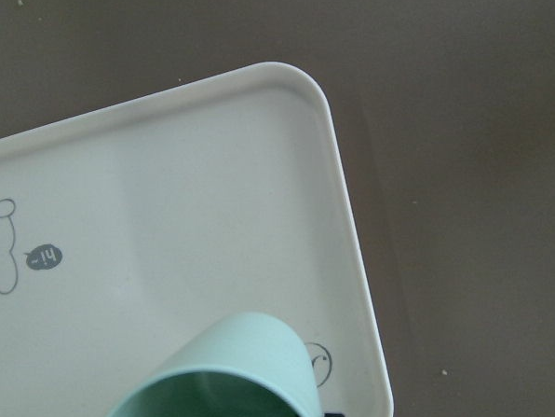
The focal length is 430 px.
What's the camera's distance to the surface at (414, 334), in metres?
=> ~0.233 metres
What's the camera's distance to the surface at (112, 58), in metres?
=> ~0.270 metres
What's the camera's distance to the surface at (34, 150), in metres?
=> ~0.284 metres
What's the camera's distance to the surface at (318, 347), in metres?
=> ~0.244 metres
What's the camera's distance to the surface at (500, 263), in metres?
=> ~0.221 metres
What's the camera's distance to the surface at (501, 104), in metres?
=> ~0.218 metres
